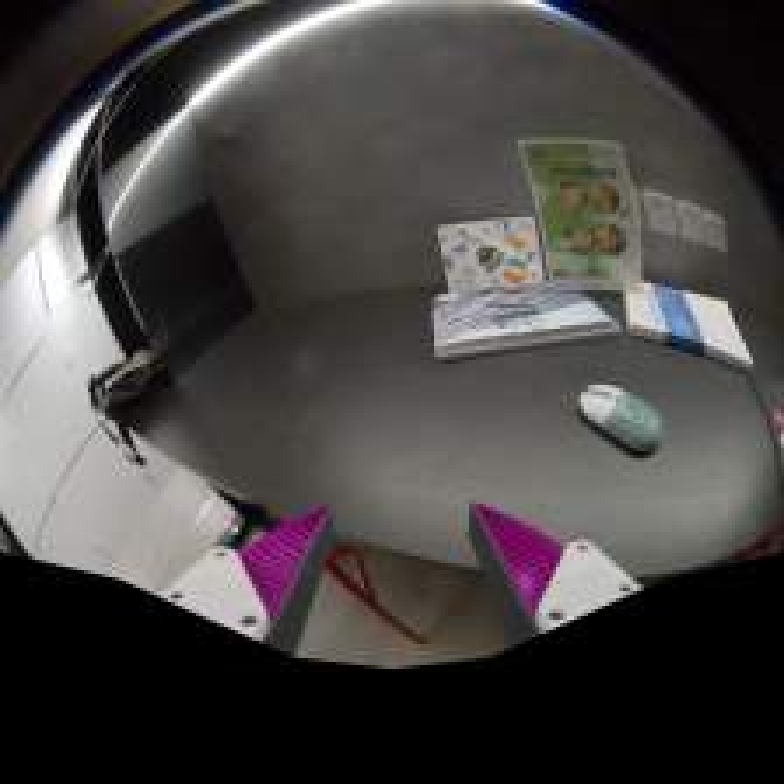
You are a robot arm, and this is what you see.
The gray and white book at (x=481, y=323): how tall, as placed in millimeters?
24 mm

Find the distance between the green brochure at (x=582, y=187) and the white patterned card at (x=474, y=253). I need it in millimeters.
279 mm

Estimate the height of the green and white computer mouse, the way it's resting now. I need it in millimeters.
28 mm

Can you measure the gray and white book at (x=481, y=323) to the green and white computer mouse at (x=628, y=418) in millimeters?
286 mm

